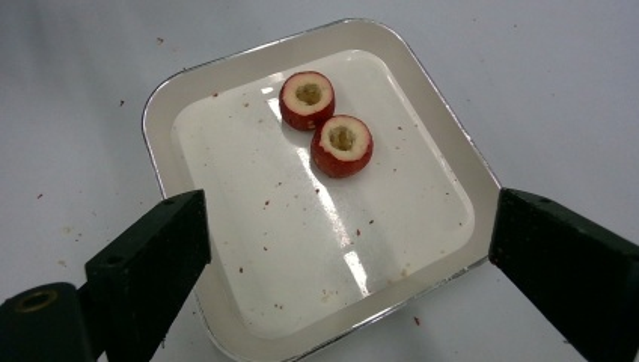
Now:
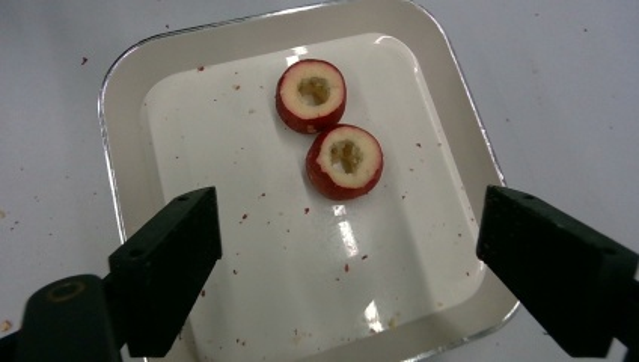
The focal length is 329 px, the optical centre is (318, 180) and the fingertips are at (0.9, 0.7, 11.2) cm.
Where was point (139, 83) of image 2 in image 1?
[168, 112]
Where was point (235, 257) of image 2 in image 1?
[264, 236]
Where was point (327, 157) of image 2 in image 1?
[327, 141]
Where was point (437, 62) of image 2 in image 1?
[402, 63]
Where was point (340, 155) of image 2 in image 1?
[337, 141]
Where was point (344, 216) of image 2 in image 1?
[348, 191]
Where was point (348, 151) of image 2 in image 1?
[343, 137]
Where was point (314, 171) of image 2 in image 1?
[318, 153]
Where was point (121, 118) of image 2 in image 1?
[158, 139]
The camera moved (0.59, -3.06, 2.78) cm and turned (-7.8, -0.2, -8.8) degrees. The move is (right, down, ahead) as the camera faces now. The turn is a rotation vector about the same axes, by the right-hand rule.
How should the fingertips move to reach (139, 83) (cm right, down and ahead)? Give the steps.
In image 1: (168, 112)
Lens distortion: small
Without the rotation = (168, 112) rotated by (7.8, 0.2, 8.8) degrees = (179, 40)
Disparity in y = 40 - 83 = -43 px
Pixels from centre = 40 - 180 = -140 px
Depth = (focal length * move down - pixels from centre * move ahead) / disparity = (329 * (-3.06) - (-140) * 2.78) / (-43) = (-1006.74 - (-389.2)) / (-43) = -617.54 / (-43) = 14.4 cm
Right of the camera = (x - centre x) * depth / focal length = (139 - 318) * 14.4 / 329 = -7.8 cm
Down from the camera = (y - centre y) * depth / focal length = (83 - 180) * 14.4 / 329 = -4.2 cm
Offset = (right, down, depth) - fingertips = (-7.8, -4.2, 14.4) - (0.9, 0.7, 11.2) = (-8.7, -4.9, 3.2) cm
Between the fingers? no
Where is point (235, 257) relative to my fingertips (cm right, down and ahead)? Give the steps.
In image 1: (264, 236)
Lens distortion: small
Without the rotation = (264, 236) rotated by (7.8, 0.2, 8.8) degrees = (261, 182)
Disparity in y = 182 - 257 = -75 px
Pixels from centre = 182 - 180 = 2 px
Depth = (focal length * move down - pixels from centre * move ahead) / disparity = (329 * (-3.06) - 2 * 2.78) / (-75) = (-1006.74 - 5.56) / (-75) = -1012.3 / (-75) = 13.5 cm
Right of the camera = (x - centre x) * depth / focal length = (235 - 318) * 13.5 / 329 = -3.4 cm
Down from the camera = (y - centre y) * depth / focal length = (257 - 180) * 13.5 / 329 = 3.2 cm
Offset = (right, down, depth) - fingertips = (-3.4, 3.2, 13.5) - (0.9, 0.7, 11.2) = (-4.3, 2.5, 2.3) cm
Between the fingers? no
